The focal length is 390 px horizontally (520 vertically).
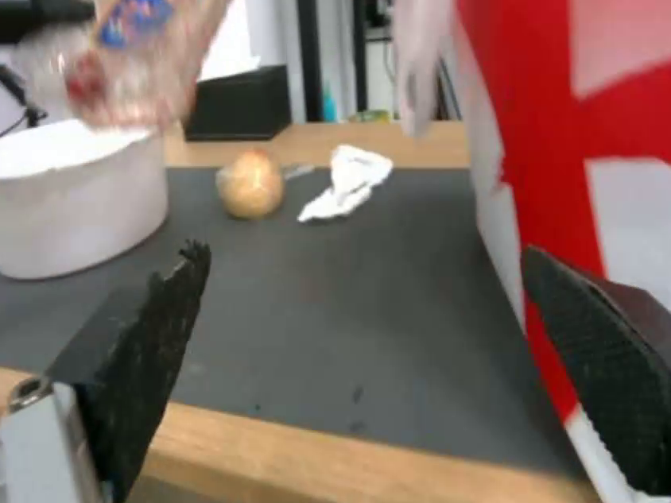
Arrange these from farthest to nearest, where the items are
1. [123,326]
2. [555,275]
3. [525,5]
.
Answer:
[525,5] > [555,275] > [123,326]

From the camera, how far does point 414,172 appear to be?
56.0 cm

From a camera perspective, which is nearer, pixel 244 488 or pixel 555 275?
pixel 555 275

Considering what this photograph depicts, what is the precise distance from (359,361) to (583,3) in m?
0.210

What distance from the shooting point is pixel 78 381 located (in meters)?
0.074

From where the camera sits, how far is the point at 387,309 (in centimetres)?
33.6

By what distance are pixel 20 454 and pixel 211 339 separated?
0.266m

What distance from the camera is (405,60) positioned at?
229mm

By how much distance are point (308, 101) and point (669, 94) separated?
0.956 m

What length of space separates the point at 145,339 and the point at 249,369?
0.212 meters

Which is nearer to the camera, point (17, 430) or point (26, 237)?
point (17, 430)

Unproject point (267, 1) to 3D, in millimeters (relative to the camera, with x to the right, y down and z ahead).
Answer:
(-168, -462, 957)

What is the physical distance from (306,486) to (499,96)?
19.2 cm

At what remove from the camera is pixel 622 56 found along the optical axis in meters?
0.141

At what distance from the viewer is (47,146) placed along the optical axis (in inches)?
21.14

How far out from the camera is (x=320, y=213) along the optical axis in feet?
1.537

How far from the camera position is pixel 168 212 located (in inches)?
20.63

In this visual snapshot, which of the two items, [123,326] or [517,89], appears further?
[517,89]

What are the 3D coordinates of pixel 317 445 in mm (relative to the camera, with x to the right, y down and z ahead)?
(-11, 90, 239)

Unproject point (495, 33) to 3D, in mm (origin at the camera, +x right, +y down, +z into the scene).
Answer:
(80, -82, 193)

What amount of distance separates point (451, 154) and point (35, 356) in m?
0.557

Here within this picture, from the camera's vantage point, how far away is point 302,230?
1.500ft

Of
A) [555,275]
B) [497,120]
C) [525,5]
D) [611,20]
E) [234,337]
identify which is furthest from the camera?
[234,337]
